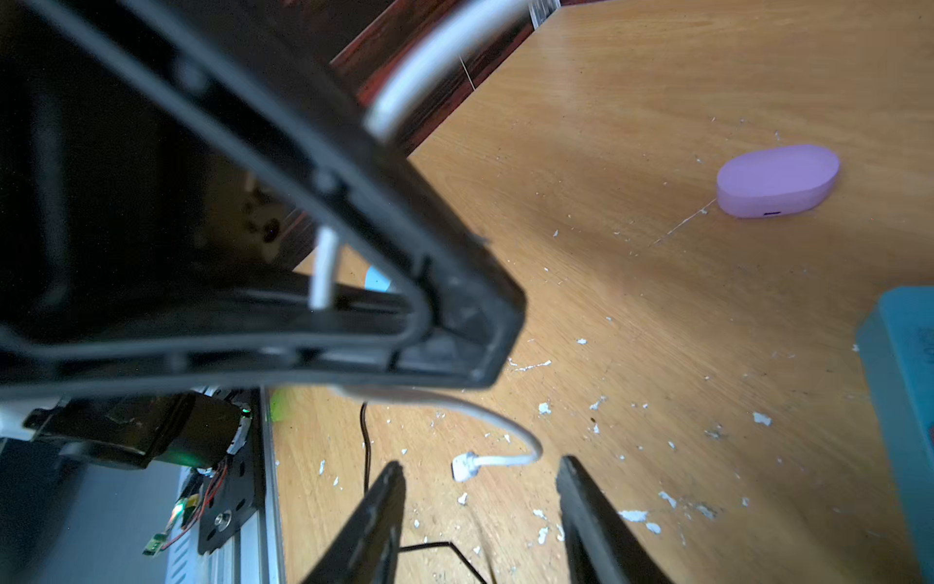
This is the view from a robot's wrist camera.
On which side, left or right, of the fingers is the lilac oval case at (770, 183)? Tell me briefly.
Right, as far as I can tell.

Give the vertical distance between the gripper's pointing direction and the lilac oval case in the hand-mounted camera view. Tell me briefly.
Estimate: 5.1 cm up.

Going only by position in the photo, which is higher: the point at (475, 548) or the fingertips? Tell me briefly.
The fingertips are higher in the photo.

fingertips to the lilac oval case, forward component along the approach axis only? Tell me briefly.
I'd say 15.4 cm.

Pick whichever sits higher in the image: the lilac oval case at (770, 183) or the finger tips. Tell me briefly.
In the image, the lilac oval case at (770, 183) appears higher than the finger tips.

